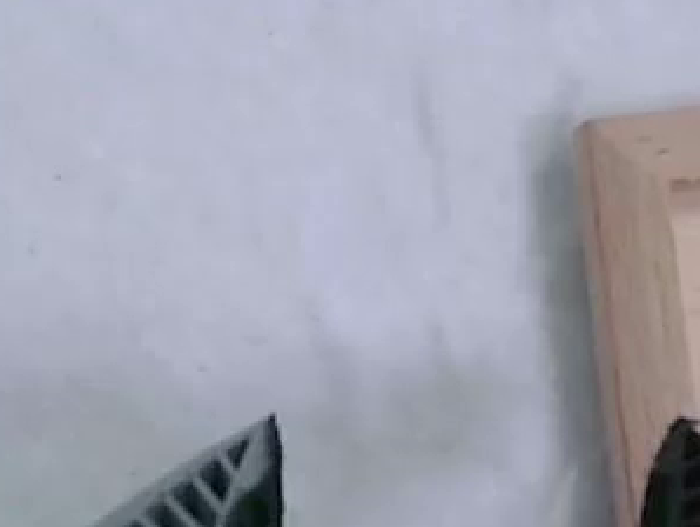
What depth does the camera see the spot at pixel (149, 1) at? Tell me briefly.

15 centimeters, roughly.

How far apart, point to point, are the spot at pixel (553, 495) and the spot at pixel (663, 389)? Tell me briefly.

Just about 2 centimeters.

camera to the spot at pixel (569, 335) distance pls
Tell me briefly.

Somewhere near 15 centimeters.

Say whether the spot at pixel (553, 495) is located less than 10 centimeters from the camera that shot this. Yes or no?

No

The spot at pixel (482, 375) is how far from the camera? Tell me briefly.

The spot at pixel (482, 375) sits about 15 centimeters away.

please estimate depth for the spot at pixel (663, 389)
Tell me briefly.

About 14 centimeters from the camera.

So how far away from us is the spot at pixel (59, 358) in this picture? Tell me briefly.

Estimated at 15 centimeters.

